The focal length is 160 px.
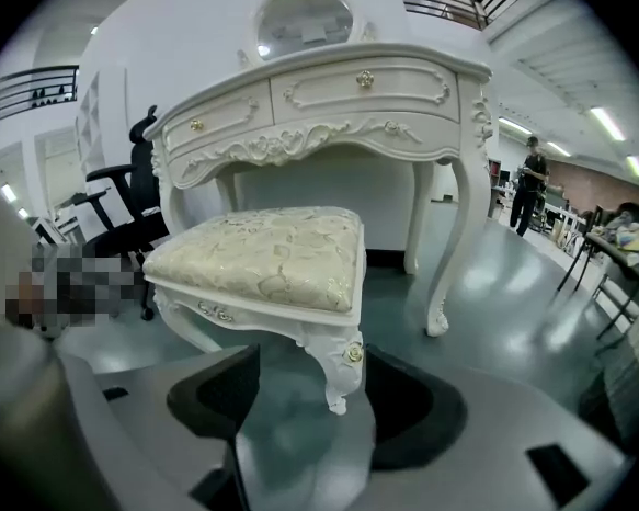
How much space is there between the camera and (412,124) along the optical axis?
0.827 feet

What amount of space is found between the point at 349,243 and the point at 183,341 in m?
0.739

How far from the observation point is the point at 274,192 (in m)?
0.808

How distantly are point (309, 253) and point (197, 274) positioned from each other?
139 millimetres

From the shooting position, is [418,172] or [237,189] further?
[237,189]

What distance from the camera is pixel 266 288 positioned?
0.465ft

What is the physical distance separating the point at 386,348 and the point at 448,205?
9.793ft

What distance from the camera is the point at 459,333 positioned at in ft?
1.531

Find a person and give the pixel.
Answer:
(533, 179)

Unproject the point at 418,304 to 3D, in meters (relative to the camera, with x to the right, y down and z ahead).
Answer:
(0.416, 0.200, 0.625)

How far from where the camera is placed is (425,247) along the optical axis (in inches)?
42.02

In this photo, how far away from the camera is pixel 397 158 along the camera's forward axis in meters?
0.293

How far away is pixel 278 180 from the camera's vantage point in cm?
77.2

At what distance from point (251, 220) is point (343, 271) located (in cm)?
14.8

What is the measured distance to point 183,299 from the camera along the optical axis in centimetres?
19.9

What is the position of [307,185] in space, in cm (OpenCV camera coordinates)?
(-5.6, -33.1, 76.2)

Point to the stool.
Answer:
(259,260)

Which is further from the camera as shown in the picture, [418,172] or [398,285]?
[398,285]

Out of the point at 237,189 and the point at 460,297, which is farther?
the point at 237,189
